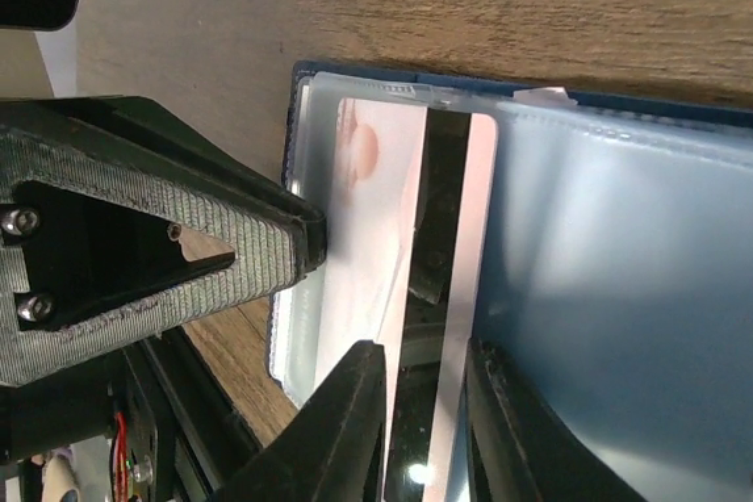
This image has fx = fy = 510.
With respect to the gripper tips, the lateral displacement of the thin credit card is 0.003 m left.
